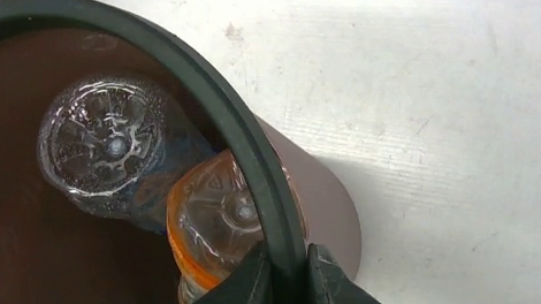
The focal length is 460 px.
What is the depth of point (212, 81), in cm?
13.6
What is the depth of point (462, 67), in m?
0.350
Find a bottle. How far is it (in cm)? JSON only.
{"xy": [117, 139], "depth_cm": 19.7}
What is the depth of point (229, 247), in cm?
18.4
